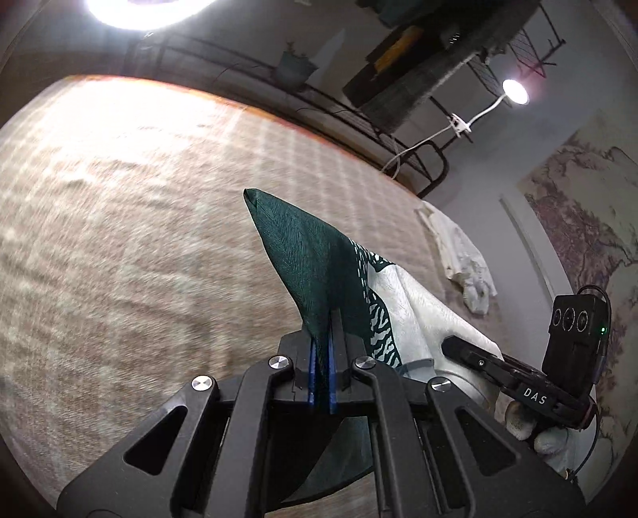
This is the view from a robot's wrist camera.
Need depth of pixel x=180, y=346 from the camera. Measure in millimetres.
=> Maybe 145 millimetres.
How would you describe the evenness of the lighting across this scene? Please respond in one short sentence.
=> The lighting is uneven, with a bright glare at the upper left and dimmer areas elsewhere.
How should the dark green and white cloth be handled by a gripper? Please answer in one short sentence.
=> It should be gripped firmly by a bunched portion of fabric and moved slowly so that it does not slip or snag.
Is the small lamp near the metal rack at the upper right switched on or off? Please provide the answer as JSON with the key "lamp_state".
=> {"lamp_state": "on"}
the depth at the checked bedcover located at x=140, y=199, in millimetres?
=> Looks like 179 millimetres.
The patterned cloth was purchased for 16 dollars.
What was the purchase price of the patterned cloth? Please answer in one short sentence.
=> The patterned cloth was purchased for 16 dollars.
